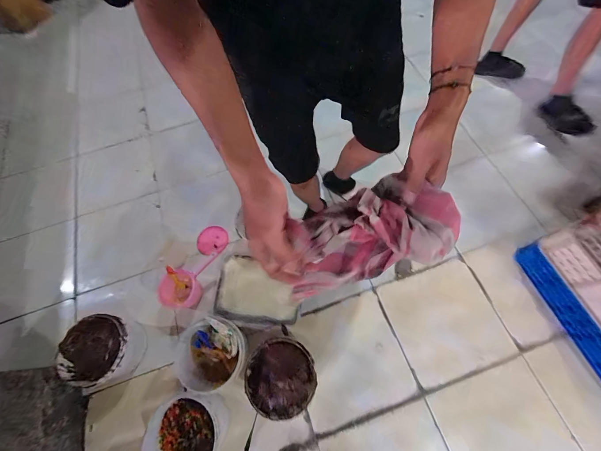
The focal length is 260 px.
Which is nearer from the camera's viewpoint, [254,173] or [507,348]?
[254,173]

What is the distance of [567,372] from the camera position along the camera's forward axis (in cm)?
93.7

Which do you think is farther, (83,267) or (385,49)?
(83,267)

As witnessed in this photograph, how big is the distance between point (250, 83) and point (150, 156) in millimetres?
1217

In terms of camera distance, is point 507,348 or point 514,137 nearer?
point 507,348

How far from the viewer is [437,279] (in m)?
1.059

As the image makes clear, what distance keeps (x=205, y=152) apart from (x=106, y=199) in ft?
1.773

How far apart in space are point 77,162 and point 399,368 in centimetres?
179.2

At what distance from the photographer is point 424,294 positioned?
1.059 metres

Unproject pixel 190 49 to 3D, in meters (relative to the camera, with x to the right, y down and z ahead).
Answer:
(-0.143, -0.228, 0.339)

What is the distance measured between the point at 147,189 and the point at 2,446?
999 mm

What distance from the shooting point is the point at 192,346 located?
898 millimetres

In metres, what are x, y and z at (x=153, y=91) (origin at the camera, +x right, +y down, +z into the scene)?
(-0.869, -0.789, 1.539)

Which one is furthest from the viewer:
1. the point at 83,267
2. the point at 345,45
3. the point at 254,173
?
the point at 83,267

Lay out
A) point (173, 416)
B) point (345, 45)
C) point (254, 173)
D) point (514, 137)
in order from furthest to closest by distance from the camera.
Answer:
point (514, 137)
point (173, 416)
point (345, 45)
point (254, 173)

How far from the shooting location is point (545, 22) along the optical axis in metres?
1.566

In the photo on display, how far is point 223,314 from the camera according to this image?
40.05 inches

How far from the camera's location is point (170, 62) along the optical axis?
33.2 cm

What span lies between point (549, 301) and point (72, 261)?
1.974 meters

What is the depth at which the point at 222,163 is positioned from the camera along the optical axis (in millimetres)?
1497

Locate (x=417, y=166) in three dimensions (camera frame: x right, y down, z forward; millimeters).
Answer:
(160, -81, 356)

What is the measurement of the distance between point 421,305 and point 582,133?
3.942 ft

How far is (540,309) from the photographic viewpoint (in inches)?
40.47
